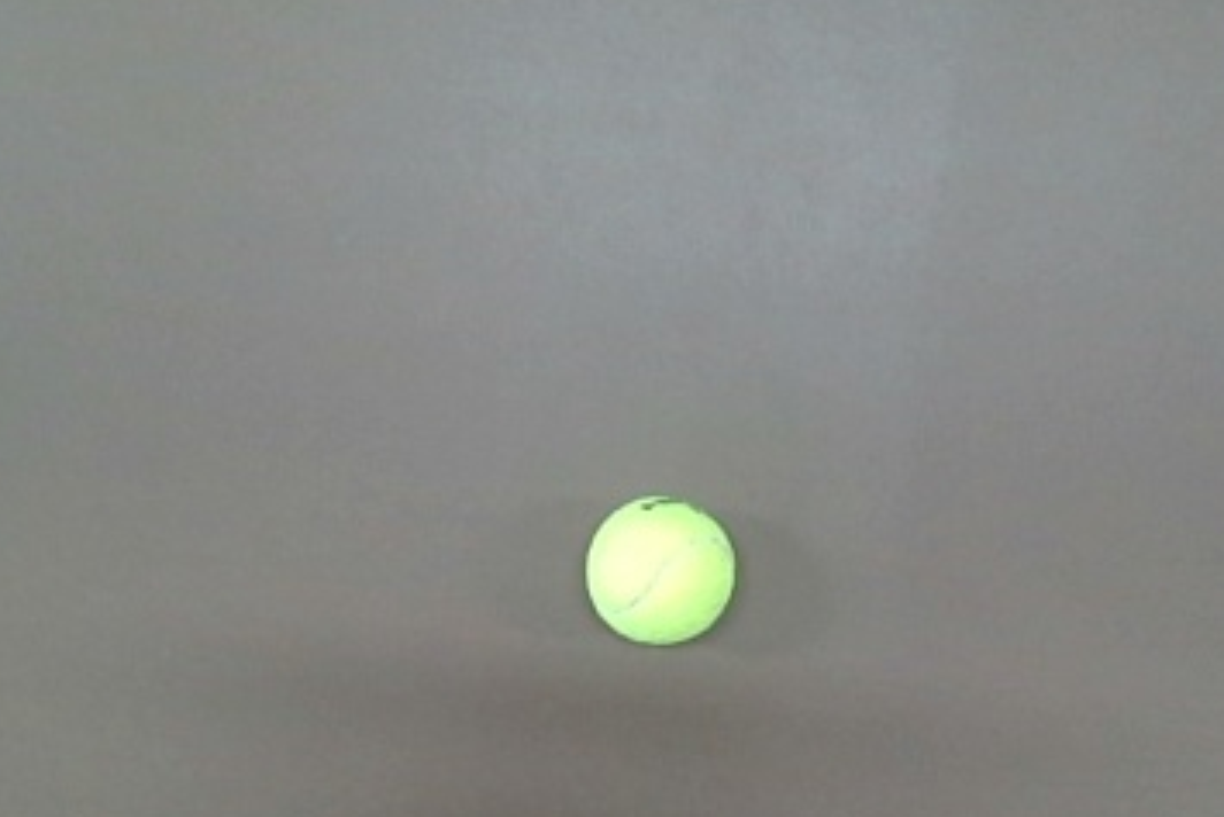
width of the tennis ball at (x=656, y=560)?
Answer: 6.4 centimeters.
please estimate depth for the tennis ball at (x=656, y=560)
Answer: 58.7 centimeters.
